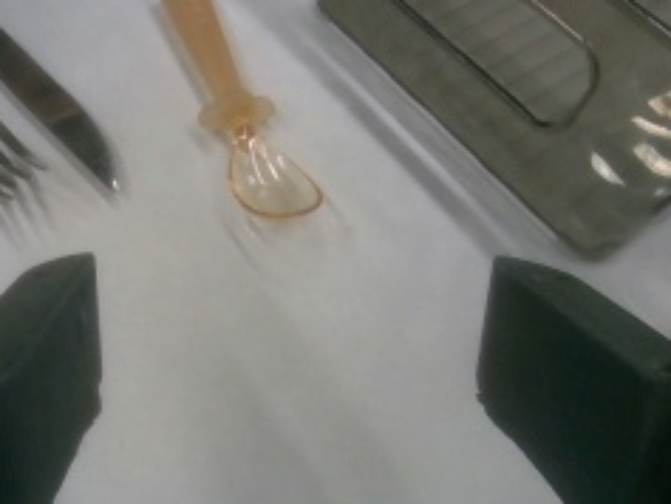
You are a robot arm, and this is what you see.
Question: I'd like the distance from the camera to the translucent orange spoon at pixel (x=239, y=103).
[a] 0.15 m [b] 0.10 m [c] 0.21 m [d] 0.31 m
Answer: c

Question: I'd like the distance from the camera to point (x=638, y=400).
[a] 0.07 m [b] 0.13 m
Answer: a

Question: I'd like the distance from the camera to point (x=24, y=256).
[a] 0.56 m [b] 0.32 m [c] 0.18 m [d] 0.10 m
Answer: c

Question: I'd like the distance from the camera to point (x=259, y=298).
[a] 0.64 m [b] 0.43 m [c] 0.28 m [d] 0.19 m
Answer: d

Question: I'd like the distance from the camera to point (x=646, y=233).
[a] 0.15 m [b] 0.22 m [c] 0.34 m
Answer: b

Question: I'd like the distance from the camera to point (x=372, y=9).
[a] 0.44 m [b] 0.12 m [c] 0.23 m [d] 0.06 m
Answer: c

